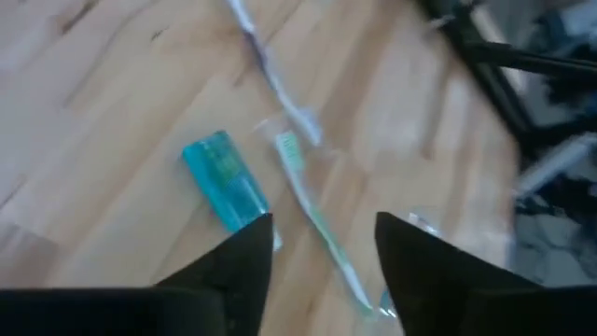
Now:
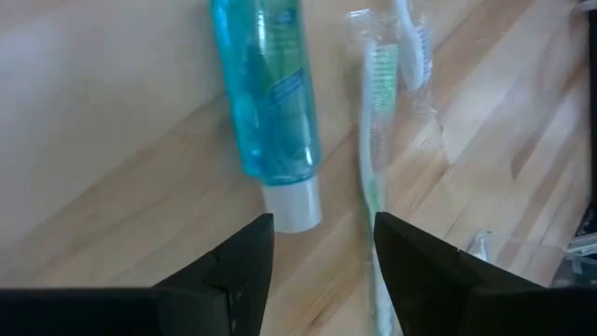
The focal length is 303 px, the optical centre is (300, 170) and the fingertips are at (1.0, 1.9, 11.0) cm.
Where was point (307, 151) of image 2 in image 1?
[261, 210]
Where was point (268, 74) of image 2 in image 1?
[223, 179]
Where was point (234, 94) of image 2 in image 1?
[211, 196]
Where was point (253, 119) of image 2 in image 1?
[225, 206]
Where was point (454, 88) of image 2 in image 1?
[349, 128]
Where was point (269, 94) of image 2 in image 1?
[227, 189]
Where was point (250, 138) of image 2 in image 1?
[227, 215]
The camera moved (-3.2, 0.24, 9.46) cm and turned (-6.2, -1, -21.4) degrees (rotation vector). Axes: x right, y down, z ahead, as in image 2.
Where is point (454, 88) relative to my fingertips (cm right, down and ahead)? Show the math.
In image 1: (349, 128)
Lens distortion: small
Without the rotation = (349, 128) rotated by (6.2, 1, 21.4) degrees = (374, 117)
Shift in x = 374 - 454 = -80 px
Pixels from centre = 374 - 300 = 74 px
Depth = (focal length · move right - pixels from centre · move ahead) / shift = (303 · (-3.2) - 74 · 9.46) / (-80) = (-969.6 - 700.04) / (-80) = -1669.64 / (-80) = 20.9 cm
Right of the camera ≈ 10.8 cm
Down from the camera ≈ -5.8 cm
From the fingertips = (right, down, depth) - fingertips = (10.8, -5.8, 20.9) - (1.0, 1.9, 11.0) = (9.8, -7.7, 9.9) cm
Between the fingers? no
